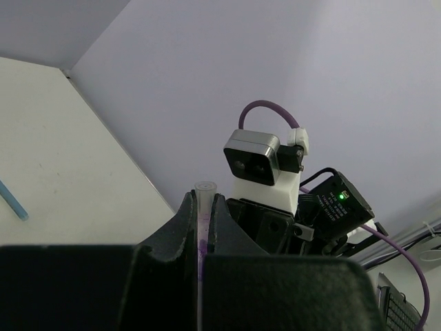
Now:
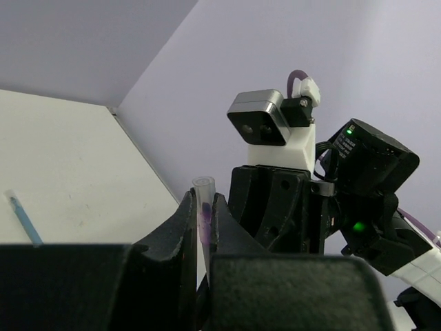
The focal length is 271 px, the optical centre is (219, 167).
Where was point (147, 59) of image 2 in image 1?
[104, 21]
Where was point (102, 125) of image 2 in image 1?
[58, 89]
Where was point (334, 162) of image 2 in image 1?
moved
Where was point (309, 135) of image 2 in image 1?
moved
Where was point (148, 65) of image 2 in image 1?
[105, 28]
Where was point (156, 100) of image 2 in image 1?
[115, 66]
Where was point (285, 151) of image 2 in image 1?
moved
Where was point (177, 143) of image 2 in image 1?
[137, 112]
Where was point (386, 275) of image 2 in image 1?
on the gripper
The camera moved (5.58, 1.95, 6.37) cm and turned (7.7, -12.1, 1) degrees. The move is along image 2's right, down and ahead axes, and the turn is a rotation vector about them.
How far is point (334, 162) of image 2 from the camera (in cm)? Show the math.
In image 1: it moved, so can't triangulate
Estimated depth ≈ 24.5 cm
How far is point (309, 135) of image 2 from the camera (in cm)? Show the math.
In image 1: it moved, so can't triangulate
Estimated depth ≈ 20.7 cm
